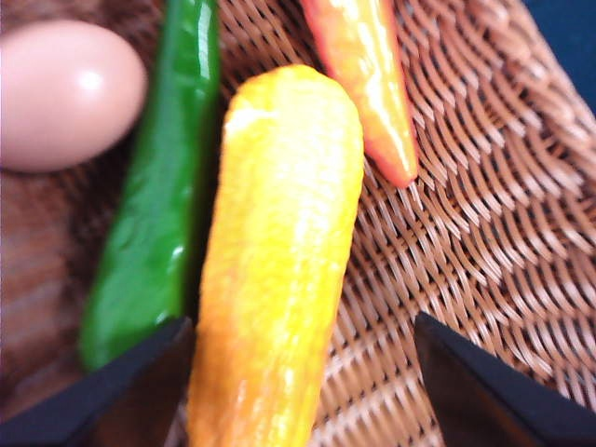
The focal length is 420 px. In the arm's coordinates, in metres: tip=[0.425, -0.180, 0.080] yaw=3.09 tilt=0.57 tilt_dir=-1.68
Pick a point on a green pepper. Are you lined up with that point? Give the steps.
Green pepper: at (158, 205)
Spot straight below the gripper: (308, 325)
Offset right in the picture ≈ -0.046 m
Offset up in the picture ≈ 0.037 m
Picture right, in the arm's axes = (cos(yaw), sin(yaw)) = (cos(3.09), sin(3.09)) = (-0.999, 0.052)
Picture up, in the arm's axes = (-sin(yaw), cos(yaw)) = (-0.052, -0.999)
Move = offset right × picture right + offset up × picture up = -0.046 × (-0.999, 0.052) + 0.037 × (-0.052, -0.999) = (0.044, -0.039) m
Target = tip + move = (0.425, -0.180) + (0.044, -0.039) = (0.469, -0.219) m
Length of the move = √(0.044² + (-0.039)²) = 0.059 m
Lined up (within 0.02 m)? 0.059 ≥ 0.02, so no
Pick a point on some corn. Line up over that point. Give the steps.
Corn: at (280, 251)
Spot straight below the gripper: (308, 325)
Offset right in the picture ≈ -0.008 m
Offset up in the picture ≈ 0.021 m
Picture right, in the arm's axes = (cos(yaw), sin(yaw)) = (cos(3.09), sin(3.09)) = (-0.999, 0.052)
Picture up, in the arm's axes = (-sin(yaw), cos(yaw)) = (-0.052, -0.999)
Move = offset right × picture right + offset up × picture up = -0.008 × (-0.999, 0.052) + 0.021 × (-0.052, -0.999) = (0.007, -0.021) m
Target = tip + move = (0.425, -0.180) + (0.007, -0.021) = (0.432, -0.201) m
Length of the move = √(0.007² + (-0.021)²) = 0.022 m
Lined up before the move (within 0.02 m)? 0.022 ≥ 0.02, so no
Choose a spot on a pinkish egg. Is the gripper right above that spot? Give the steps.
Pinkish egg: at (66, 93)
Spot straight below the gripper: (308, 325)
Offset right in the picture ≈ -0.077 m
Offset up in the picture ≈ 0.073 m
Picture right, in the arm's axes = (cos(yaw), sin(yaw)) = (cos(3.09), sin(3.09)) = (-0.999, 0.052)
Picture up, in the arm's axes = (-sin(yaw), cos(yaw)) = (-0.052, -0.999)
Move = offset right × picture right + offset up × picture up = -0.077 × (-0.999, 0.052) + 0.073 × (-0.052, -0.999) = (0.073, -0.077) m
Target = tip + move = (0.425, -0.180) + (0.073, -0.077) = (0.498, -0.257) m
Length of the move = √(0.073² + (-0.077)²) = 0.106 m
Lined up (within 0.02 m)? 0.106 ≥ 0.02, so no
